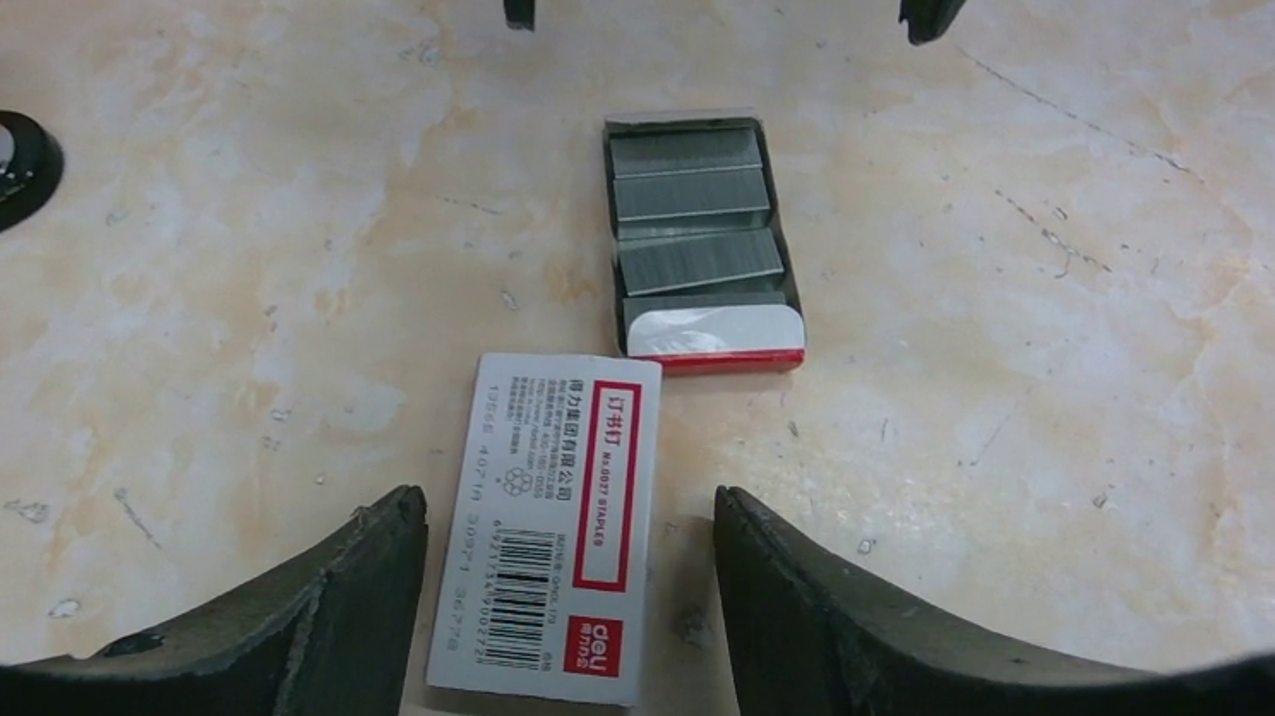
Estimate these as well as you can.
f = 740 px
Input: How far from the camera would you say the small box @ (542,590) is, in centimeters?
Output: approximately 13.7 centimeters
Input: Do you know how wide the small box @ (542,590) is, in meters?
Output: approximately 0.038 meters
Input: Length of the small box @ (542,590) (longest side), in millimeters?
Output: approximately 67 millimeters
